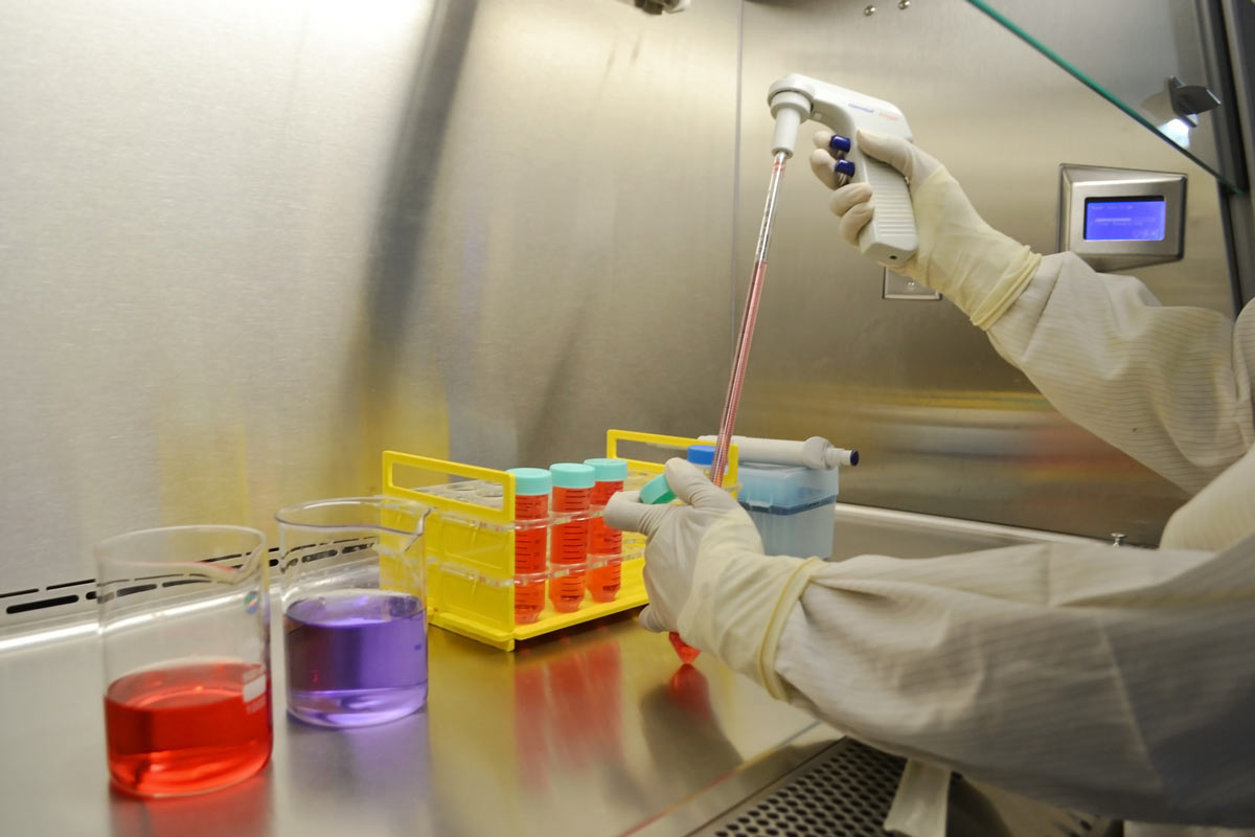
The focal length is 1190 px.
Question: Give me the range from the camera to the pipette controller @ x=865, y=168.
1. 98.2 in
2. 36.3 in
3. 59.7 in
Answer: 2. 36.3 in

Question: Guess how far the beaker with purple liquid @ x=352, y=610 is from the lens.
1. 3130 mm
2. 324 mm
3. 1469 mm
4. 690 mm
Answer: 4. 690 mm

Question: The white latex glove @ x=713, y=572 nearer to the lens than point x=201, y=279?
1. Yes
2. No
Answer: 1. Yes

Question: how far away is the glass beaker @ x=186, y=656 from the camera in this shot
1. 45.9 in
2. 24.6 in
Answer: 2. 24.6 in

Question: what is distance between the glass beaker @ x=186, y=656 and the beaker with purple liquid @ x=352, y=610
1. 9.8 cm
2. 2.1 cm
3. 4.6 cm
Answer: 1. 9.8 cm

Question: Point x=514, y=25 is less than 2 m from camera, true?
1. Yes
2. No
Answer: 1. Yes

